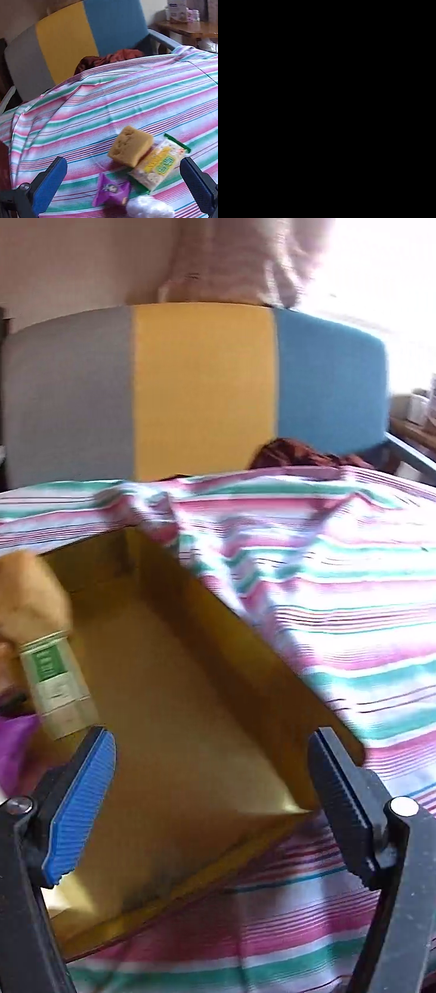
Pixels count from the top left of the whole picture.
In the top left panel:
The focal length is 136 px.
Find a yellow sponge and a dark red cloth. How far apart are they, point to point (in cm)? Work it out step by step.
Yellow sponge: pixel (130, 148), depth ~ 22.7 cm
Dark red cloth: pixel (110, 58), depth ~ 56.3 cm
Difference across the image ~ 32.4 cm
Depth difference = 56.3 - 22.7 = 33.6 cm
Straight-line distance = sqrt(difference across the image**2 + depth difference**2) = sqrt(32.4**2 + 33.6**2) = 46.7 cm
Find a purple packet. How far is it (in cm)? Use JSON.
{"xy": [111, 190], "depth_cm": 17.9}
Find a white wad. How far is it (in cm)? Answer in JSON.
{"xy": [150, 210], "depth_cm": 14.8}
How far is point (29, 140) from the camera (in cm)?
32.8
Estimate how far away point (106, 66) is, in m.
0.45
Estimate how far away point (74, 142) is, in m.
0.30
